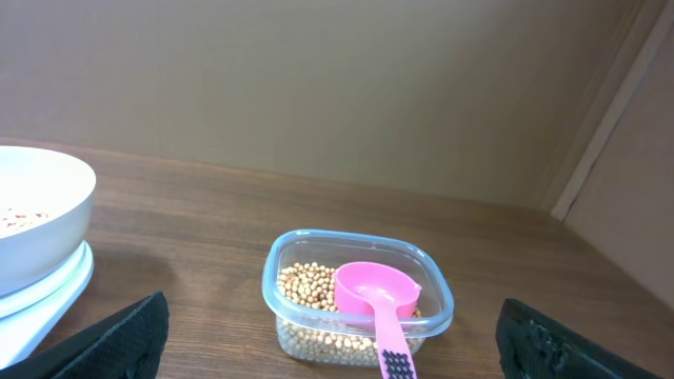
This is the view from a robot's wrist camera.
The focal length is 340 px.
Which way should you move, and how far in each direction, so you point directly at the container seen at (310,327) in centimeters?
Correction is 1.7 cm left and 12.3 cm down.
How far do I need to slide sideways to line up with the bowl seen at (47,184) in centimeters?
About 28.1 cm left, I think.
Is the scale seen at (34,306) on the gripper's right or left side?
Left for the scale.
Is the scoop on the gripper's right or left side?
The answer is right.
What's the z-distance of the scale from the camera in centimeters?
That's 26.3 cm.
If the hand keeps moving straight where it points, how far until the fingertips are level with the bowl seen at (47,184) in centimeters?
That'd be 22.9 cm.
